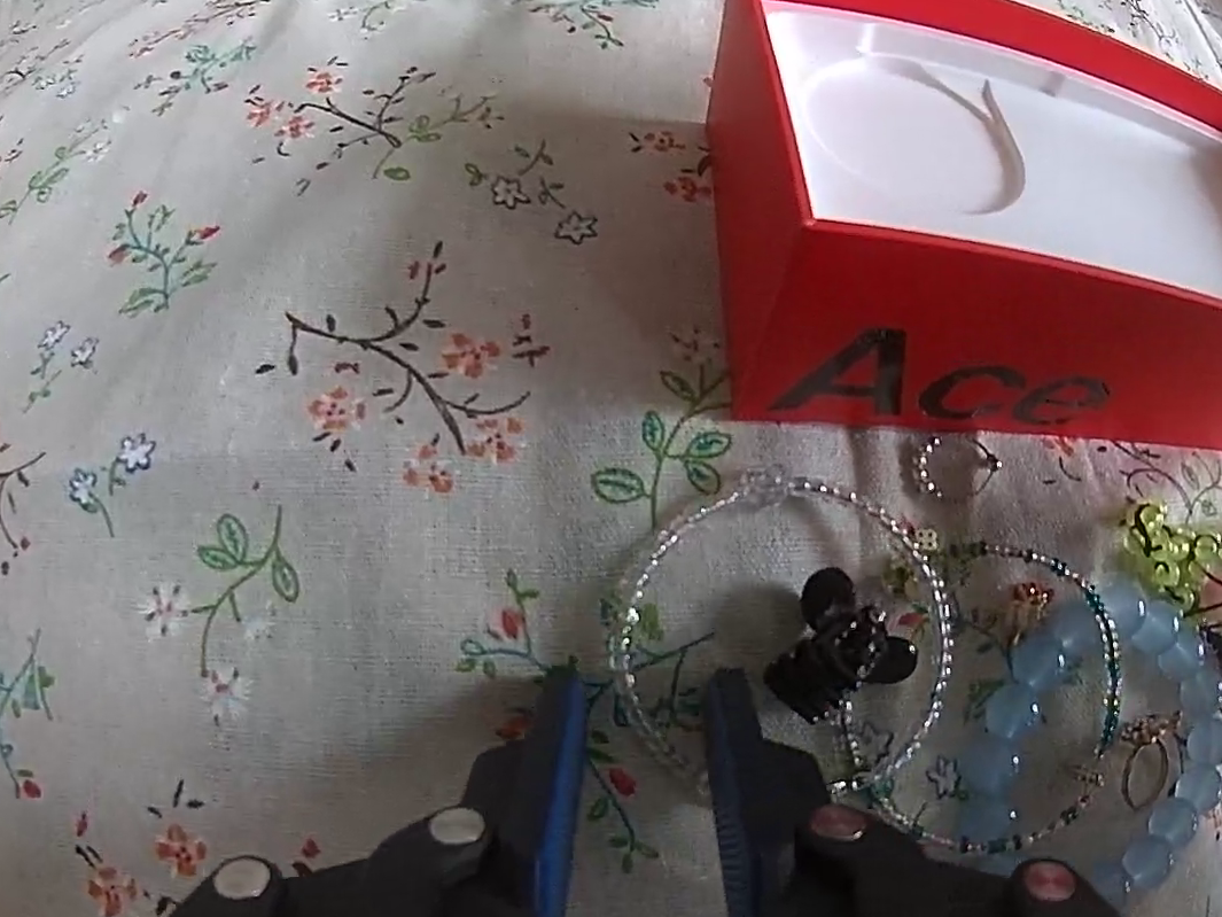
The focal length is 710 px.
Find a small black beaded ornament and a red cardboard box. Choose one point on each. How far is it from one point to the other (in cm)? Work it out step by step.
Small black beaded ornament: at (846, 651), depth ≈ 11.2 cm
Red cardboard box: at (980, 215), depth ≈ 11.9 cm
Difference across the image ≈ 8.8 cm
Depth difference = 11.9 - 11.2 = 0.7 cm
Straight-line distance = √(difference across the image² + depth difference²) = √(8.8² + 0.7²) = 8.8 cm
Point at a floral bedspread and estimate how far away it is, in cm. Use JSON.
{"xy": [241, 365], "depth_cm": 12.6}
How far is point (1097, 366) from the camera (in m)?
0.113
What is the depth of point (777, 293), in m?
0.100
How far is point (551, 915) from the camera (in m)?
0.069
